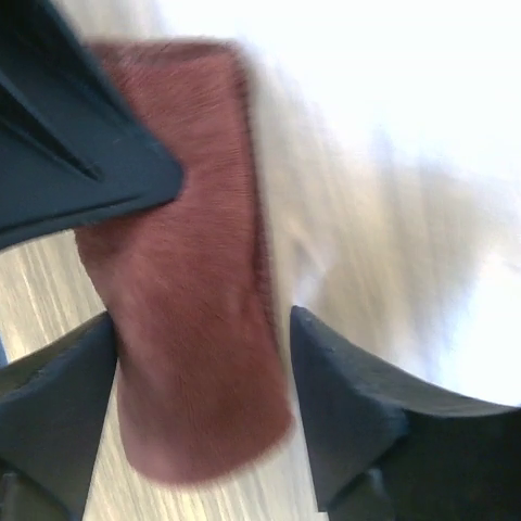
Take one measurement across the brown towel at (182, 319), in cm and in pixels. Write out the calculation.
Real size ≈ 16.7 cm
Opposite edges: (144, 44), (204, 478)
Apparent size = √((204 - 144)² + (478 - 44)²) = 438 px
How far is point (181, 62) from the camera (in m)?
0.160
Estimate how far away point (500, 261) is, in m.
0.145
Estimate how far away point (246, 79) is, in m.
0.166
